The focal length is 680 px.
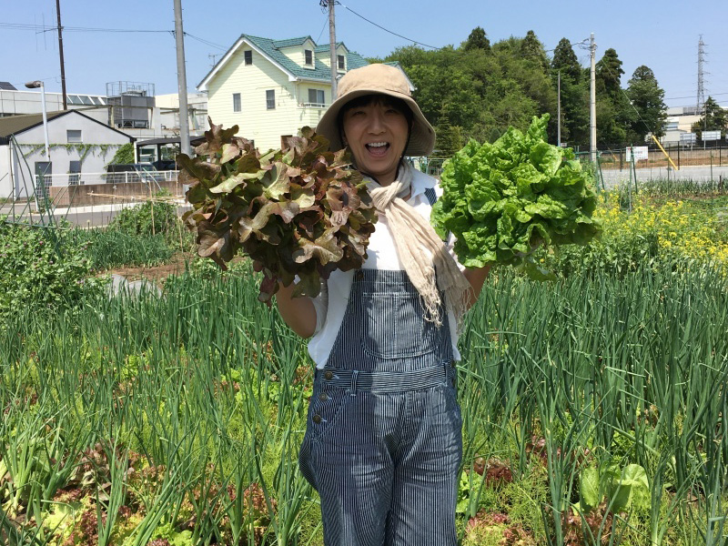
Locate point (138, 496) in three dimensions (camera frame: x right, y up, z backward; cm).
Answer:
(-77, -76, -232)

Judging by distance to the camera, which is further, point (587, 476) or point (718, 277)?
point (718, 277)

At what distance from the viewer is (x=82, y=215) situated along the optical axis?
51.9ft

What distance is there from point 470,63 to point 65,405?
45782 millimetres

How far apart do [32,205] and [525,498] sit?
1775 centimetres

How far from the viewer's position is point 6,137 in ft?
92.8

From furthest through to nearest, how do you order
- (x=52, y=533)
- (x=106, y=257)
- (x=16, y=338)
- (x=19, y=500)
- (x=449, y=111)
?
(x=449, y=111) → (x=106, y=257) → (x=16, y=338) → (x=19, y=500) → (x=52, y=533)

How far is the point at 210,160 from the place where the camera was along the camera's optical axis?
1.39 meters

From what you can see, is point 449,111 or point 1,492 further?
point 449,111

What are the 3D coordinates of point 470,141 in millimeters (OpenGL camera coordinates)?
(245, 304, -1575)

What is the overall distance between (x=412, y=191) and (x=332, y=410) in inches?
23.8

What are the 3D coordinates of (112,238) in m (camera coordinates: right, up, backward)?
(-3.23, 0.44, -8.74)

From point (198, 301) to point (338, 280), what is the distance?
7.41 feet

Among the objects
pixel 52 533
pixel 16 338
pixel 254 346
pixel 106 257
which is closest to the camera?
pixel 52 533

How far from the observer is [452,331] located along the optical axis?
182 cm

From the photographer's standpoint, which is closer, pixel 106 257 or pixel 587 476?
pixel 587 476

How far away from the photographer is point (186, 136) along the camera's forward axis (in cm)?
1414

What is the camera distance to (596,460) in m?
2.42

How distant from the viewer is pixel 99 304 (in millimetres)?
4168

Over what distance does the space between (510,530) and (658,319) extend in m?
1.49

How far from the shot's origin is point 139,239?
8.98 m

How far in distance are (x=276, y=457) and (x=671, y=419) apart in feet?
4.54

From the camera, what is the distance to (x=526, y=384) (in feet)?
8.68
